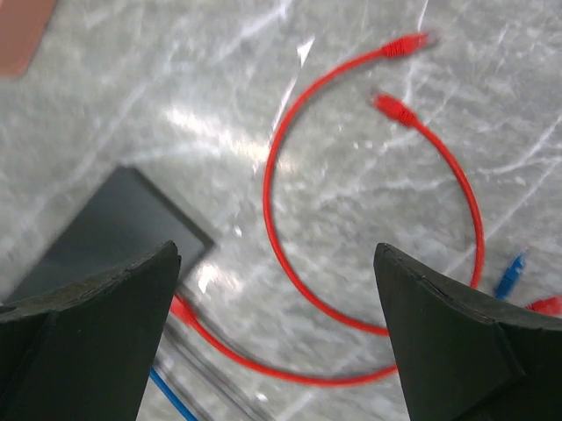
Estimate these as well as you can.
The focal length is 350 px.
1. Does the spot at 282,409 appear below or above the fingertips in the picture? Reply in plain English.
The spot at 282,409 appears below the fingertips in the picture.
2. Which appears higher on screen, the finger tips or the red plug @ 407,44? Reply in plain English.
The red plug @ 407,44 is higher in the image.
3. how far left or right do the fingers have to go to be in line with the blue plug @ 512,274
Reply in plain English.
6.9 in right, more or less.
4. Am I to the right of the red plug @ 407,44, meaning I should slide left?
No.
